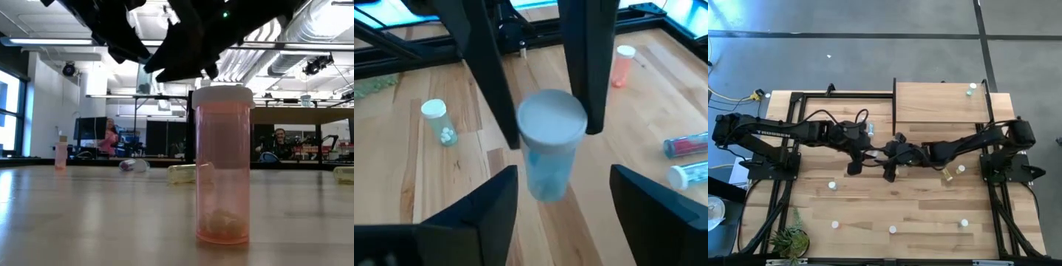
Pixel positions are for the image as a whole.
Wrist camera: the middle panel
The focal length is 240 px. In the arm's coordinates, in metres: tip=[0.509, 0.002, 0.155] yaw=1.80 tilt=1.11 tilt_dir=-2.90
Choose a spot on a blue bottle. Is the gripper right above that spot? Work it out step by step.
Blue bottle: at (549, 144)
Where the gripper would land: (569, 174)
Gap right in the picture ~ -0.009 m
Gap up in the picture ~ -0.007 m, ignoring height (the point only appears above the landing spot because of the viewpoint)
Picture right, in the arm's axes = (cos(yaw), sin(yaw)) = (cos(1.80), sin(1.80)) = (-0.227, 0.974)
Picture up, in the arm's axes = (-sin(yaw), cos(yaw)) = (-0.974, -0.227)
Move = gap right * picture right + gap up * picture up = -0.009 * (-0.227, 0.974) + (-0.007) * (-0.974, -0.227) = (0.009, -0.007) m
Target = tip + move = (0.509, 0.002) + (0.009, -0.007) = (0.518, -0.005) m
Distance to move = sqrt(0.009**2 + (-0.007)**2) = 0.011 m
Lined up (within 0.02 m)? 0.011 < 0.02, so yes
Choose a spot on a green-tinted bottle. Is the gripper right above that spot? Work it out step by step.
Green-tinted bottle: at (437, 121)
Where the gripper would land: (569, 174)
Gap right in the picture ~ -0.142 m
Gap up in the picture ~ 0.142 m
Picture right, in the arm's axes = (cos(yaw), sin(yaw)) = (cos(1.80), sin(1.80)) = (-0.227, 0.974)
Picture up, in the arm's axes = (-sin(yaw), cos(yaw)) = (-0.974, -0.227)
Move = gap right * picture right + gap up * picture up = -0.142 * (-0.227, 0.974) + 0.142 * (-0.974, -0.227) = (-0.106, -0.171) m
Target = tip + move = (0.509, 0.002) + (-0.106, -0.171) = (0.403, -0.169) m
Distance to move = sqrt((-0.106)**2 + (-0.171)**2) = 0.201 m
Lined up (within 0.02 m)? 0.201 >= 0.02, so no
